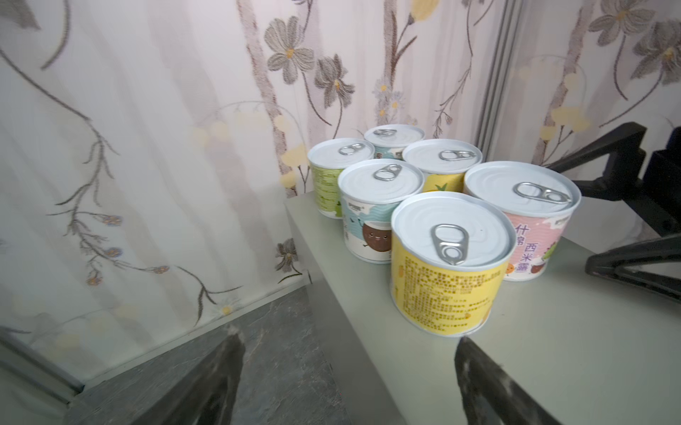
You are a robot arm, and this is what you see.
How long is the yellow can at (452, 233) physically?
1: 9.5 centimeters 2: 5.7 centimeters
1
